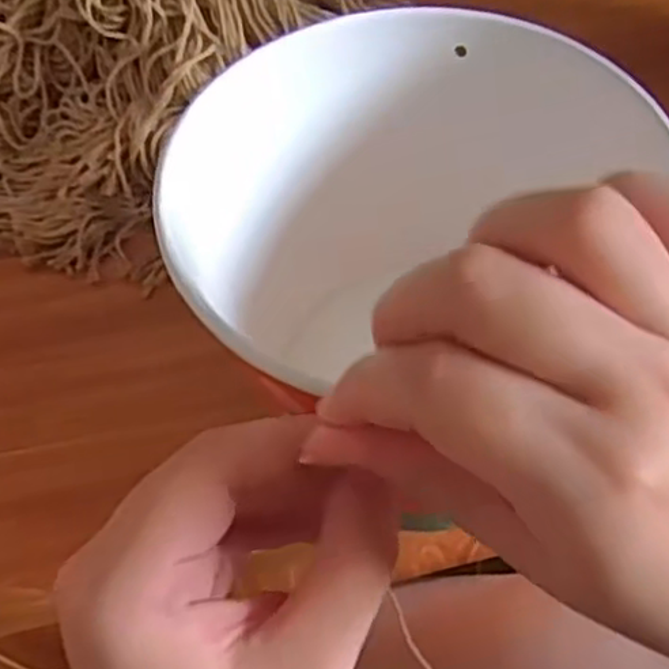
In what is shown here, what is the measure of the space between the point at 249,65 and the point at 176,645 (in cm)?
18.9

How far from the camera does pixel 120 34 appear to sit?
0.424 m

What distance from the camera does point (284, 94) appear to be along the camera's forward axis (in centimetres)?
31.0

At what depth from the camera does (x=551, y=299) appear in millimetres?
164

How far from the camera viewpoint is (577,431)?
0.158 m

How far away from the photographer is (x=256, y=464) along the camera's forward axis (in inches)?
8.46

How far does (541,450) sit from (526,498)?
0.010 metres

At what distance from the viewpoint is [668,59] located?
48.1 cm

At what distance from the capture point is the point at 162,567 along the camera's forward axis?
0.209m

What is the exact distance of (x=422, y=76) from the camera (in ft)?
1.064

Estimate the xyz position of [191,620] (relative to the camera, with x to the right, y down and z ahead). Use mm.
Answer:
(-32, 68, 210)

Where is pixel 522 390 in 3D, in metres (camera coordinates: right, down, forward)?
(0.038, 0.011, 0.163)

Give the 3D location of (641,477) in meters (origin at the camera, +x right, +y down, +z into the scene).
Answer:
(0.059, 0.028, 0.154)

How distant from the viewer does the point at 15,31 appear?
44.9 cm
